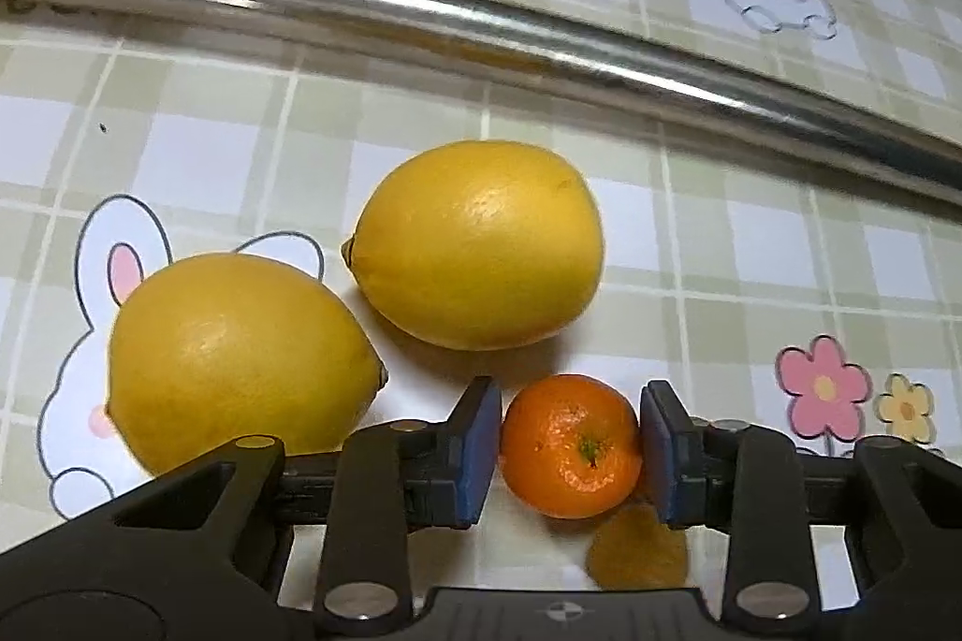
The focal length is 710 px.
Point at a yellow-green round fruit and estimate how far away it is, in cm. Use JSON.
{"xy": [478, 248], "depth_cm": 14.5}
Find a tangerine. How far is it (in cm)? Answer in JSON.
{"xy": [572, 446], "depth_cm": 13.5}
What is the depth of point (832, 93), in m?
0.292
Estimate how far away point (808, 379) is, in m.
0.213
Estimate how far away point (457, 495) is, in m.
0.098
